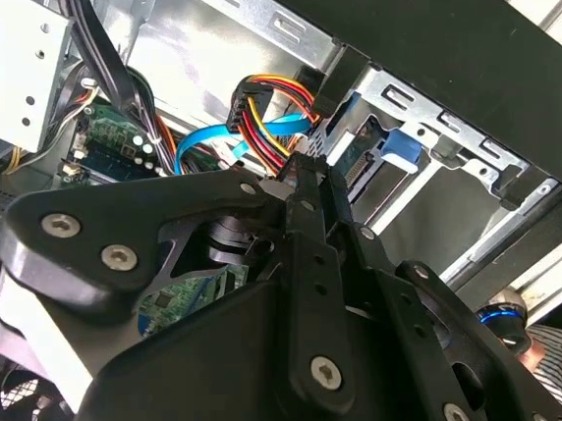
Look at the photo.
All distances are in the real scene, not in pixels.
Q: Please give distance of point (99, 251) from point (175, 189).
A: Best guess: 30mm.
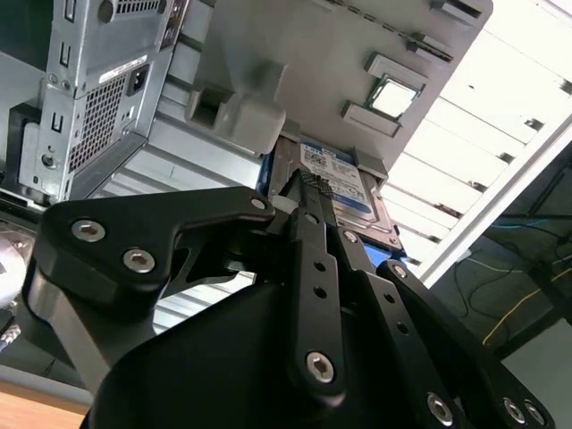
Q: Please give distance of point (53, 76) from point (162, 310).
A: Best guess: 403mm.
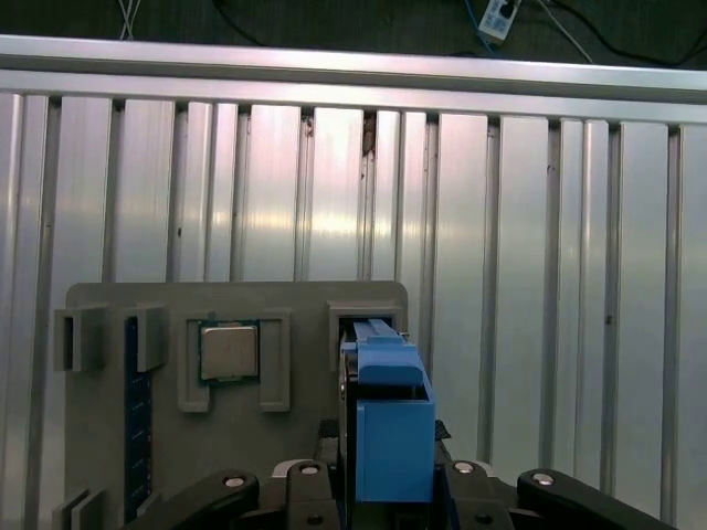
Q: Please give distance of point (378, 509) from point (281, 20).
A: Best guess: 1247mm.
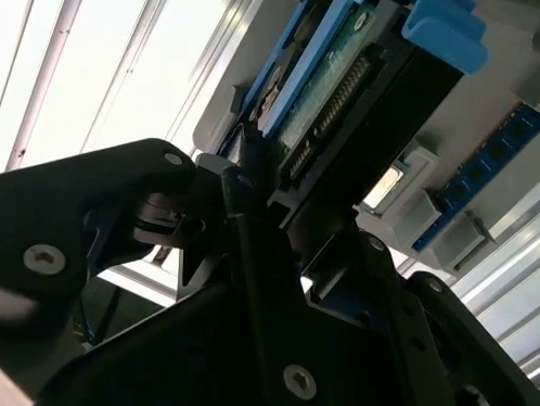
Q: Please give distance of point (236, 78) from point (445, 405).
A: Best guess: 207mm.
